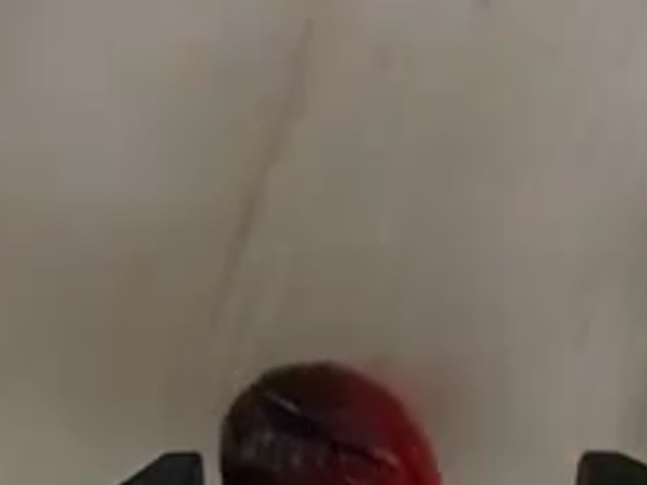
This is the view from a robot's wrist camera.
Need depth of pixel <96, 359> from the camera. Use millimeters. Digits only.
114

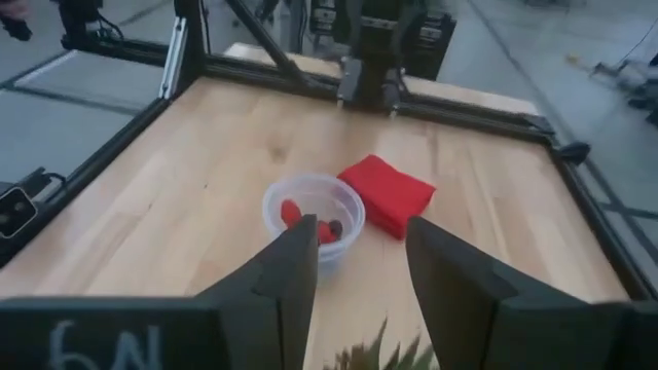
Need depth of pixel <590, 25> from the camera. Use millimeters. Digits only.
4680

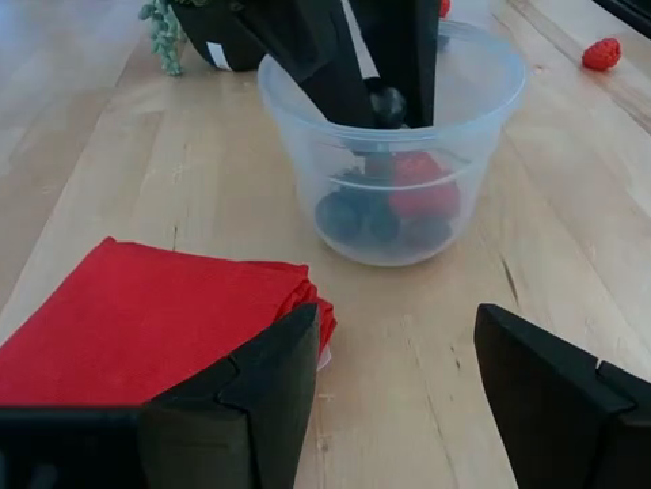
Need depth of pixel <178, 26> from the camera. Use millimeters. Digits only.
363

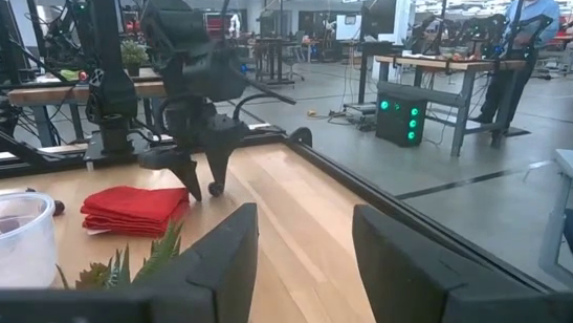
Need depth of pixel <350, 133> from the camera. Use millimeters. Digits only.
4077

